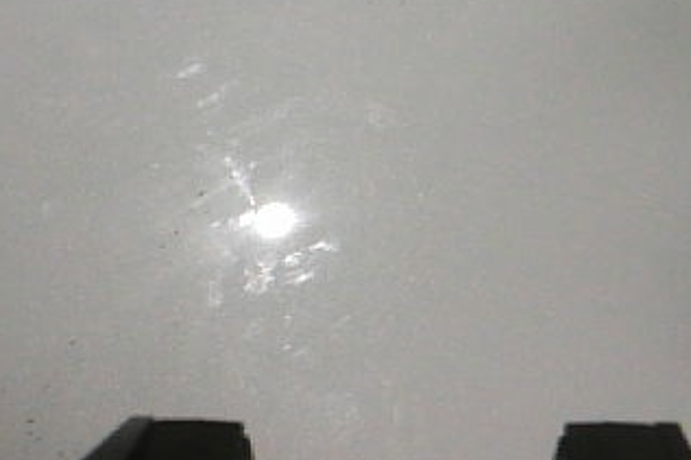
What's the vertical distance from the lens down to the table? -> ~342 mm
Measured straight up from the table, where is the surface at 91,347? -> ~0 mm
